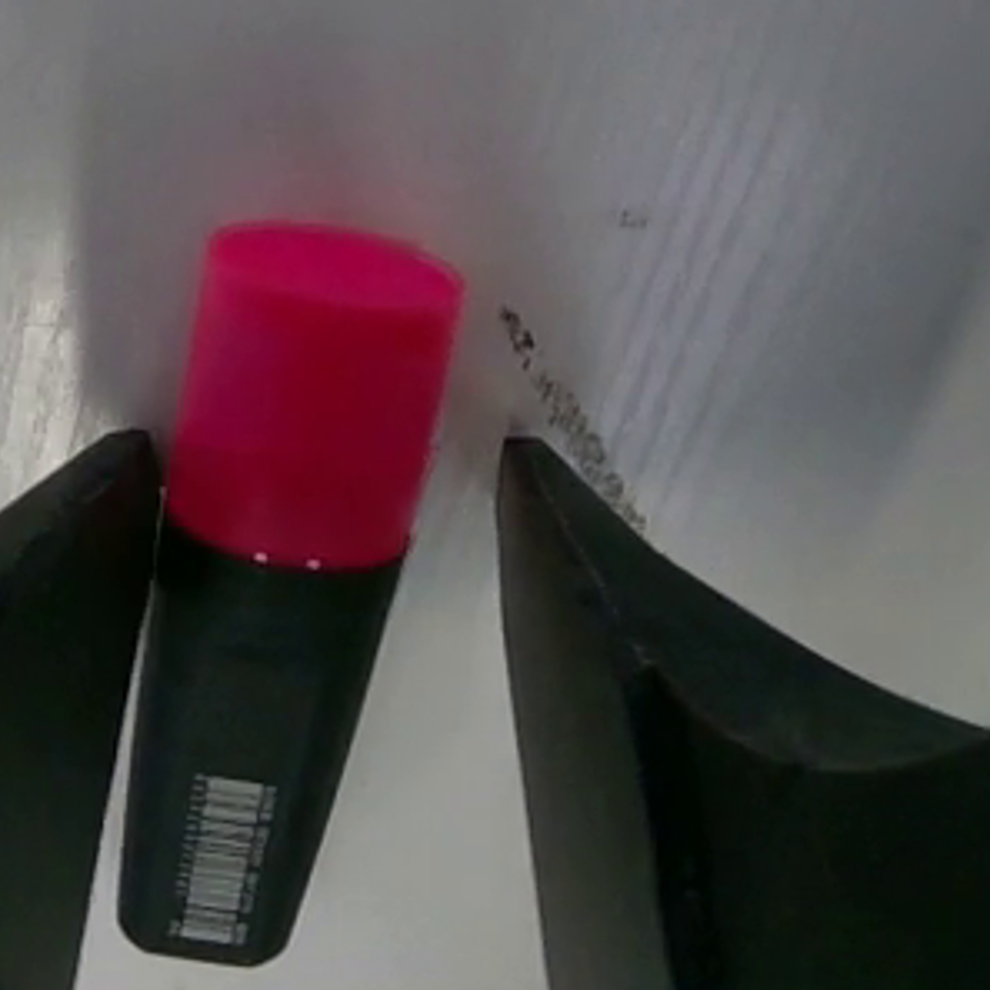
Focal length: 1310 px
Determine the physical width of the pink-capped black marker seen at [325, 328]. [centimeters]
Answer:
2.5 centimetres
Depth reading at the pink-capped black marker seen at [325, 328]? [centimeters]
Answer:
12.4 centimetres
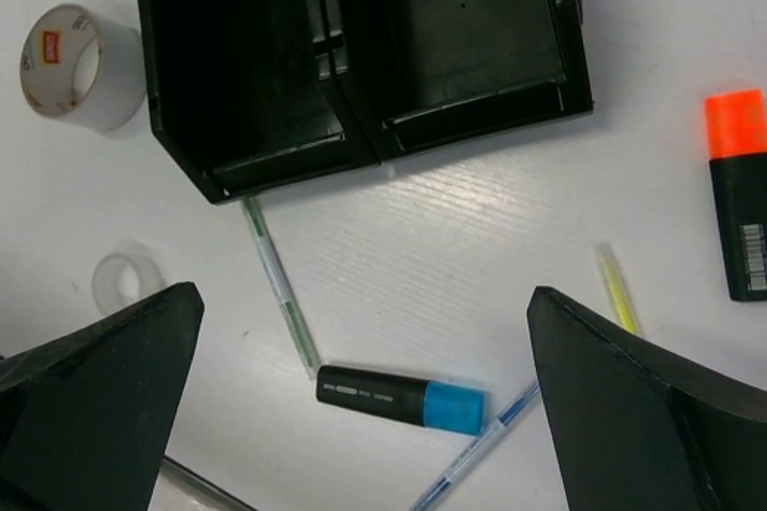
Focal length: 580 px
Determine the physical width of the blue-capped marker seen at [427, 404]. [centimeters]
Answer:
2.5 centimetres
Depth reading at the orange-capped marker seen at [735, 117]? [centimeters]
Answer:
28.4 centimetres
